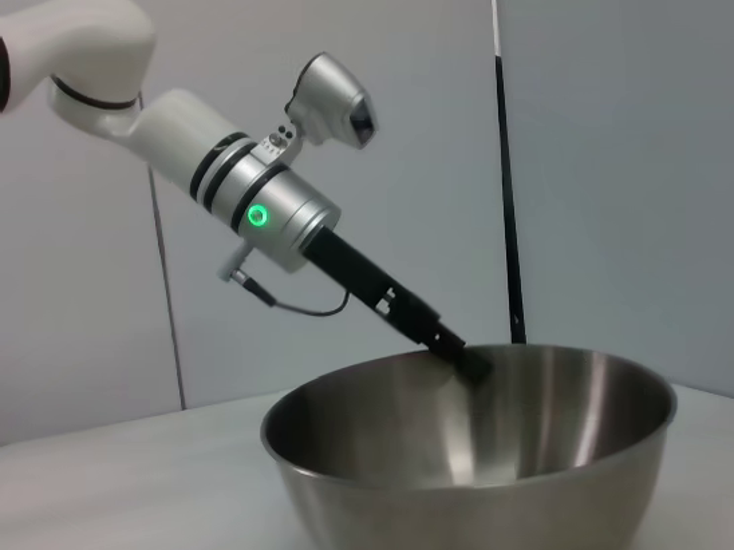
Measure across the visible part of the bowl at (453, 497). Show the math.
Physical size ≈ 18.2 cm
Edge pixels: (291, 498), (658, 464)
Size in pixels = √((658 - 291)² + (498 - 464)²) = 369 px
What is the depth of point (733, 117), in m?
0.682
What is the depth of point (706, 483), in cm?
55.7
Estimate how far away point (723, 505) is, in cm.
51.9
